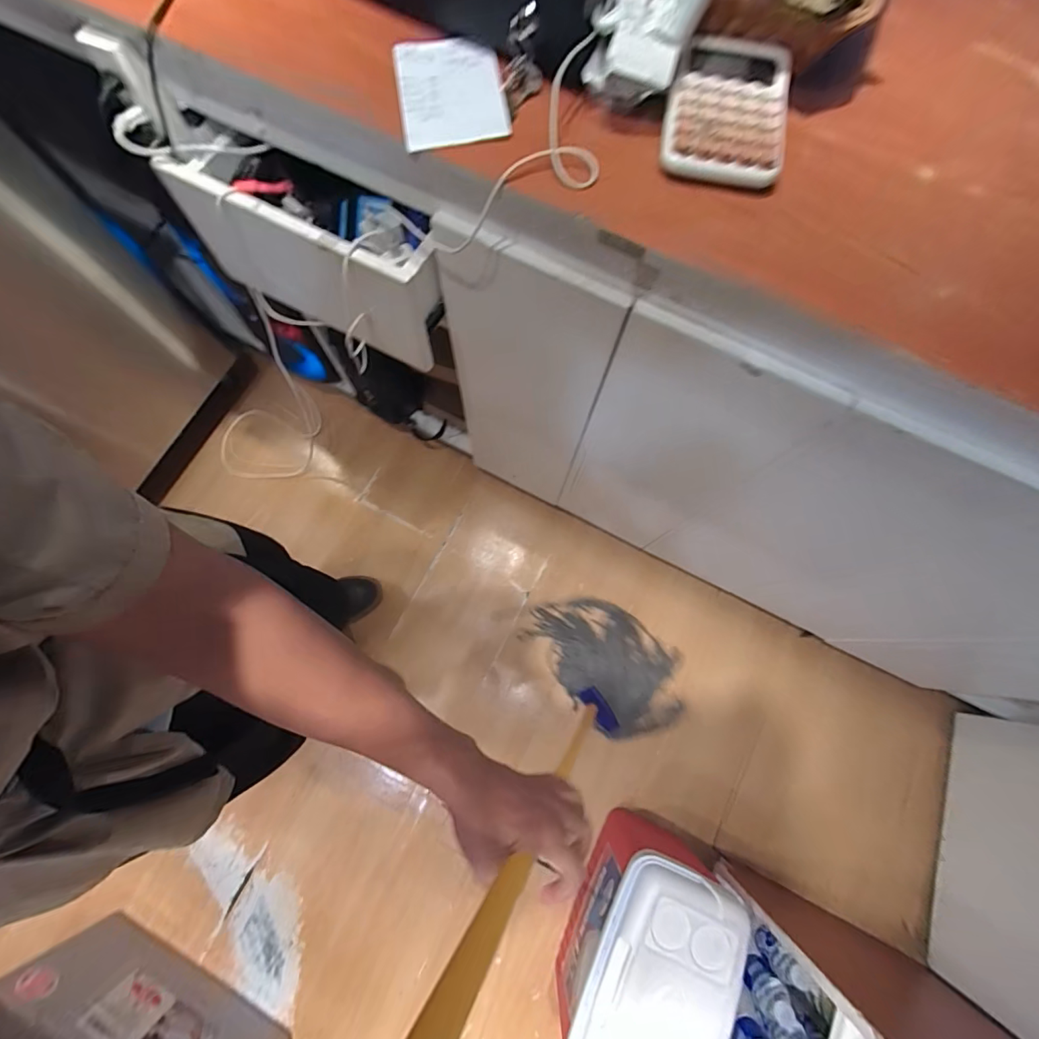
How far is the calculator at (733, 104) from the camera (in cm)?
43.4
